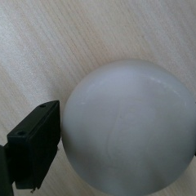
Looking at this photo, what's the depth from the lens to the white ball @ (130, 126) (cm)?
7.0
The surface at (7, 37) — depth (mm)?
104
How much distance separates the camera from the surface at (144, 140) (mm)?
71
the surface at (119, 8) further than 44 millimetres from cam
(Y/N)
Y
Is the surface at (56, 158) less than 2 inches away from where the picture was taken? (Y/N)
N
